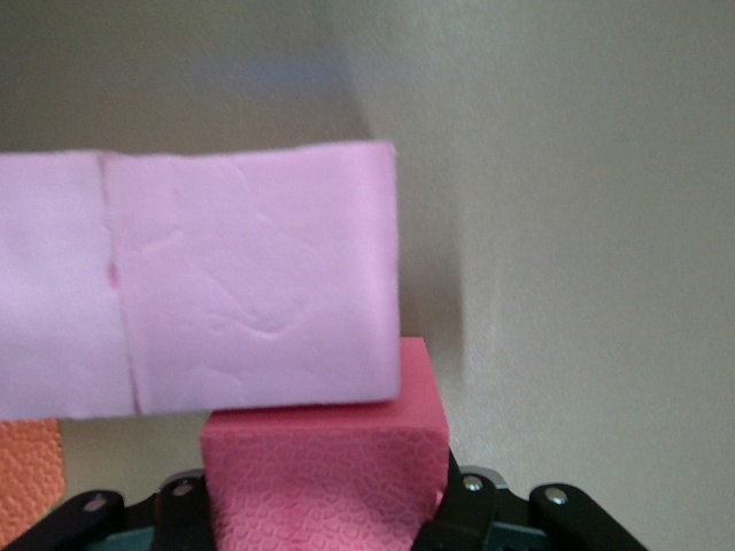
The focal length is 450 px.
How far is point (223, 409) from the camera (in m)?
0.102
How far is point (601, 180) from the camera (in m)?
0.157
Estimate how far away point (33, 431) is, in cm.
15.9
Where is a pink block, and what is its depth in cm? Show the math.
Location: (338, 476)
Endpoints: (207, 477), (447, 437)
Span in the image = √((447 - 207)² + (477 - 437)²) = 243 px
True span ≈ 5.4 cm
Depth = focal length × true span / span in the image = 450 × 5.4 / 243 = 10.0 cm
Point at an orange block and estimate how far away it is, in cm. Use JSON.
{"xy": [31, 464], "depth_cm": 15.8}
